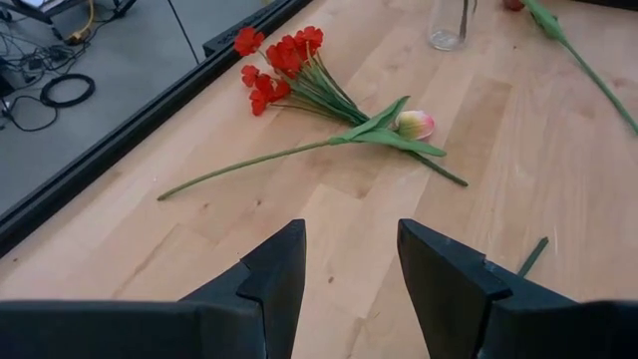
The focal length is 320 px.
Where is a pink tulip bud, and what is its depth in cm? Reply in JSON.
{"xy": [413, 123], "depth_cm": 33.3}
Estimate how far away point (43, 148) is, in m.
1.623
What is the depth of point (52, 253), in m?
0.283
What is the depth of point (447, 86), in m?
0.412
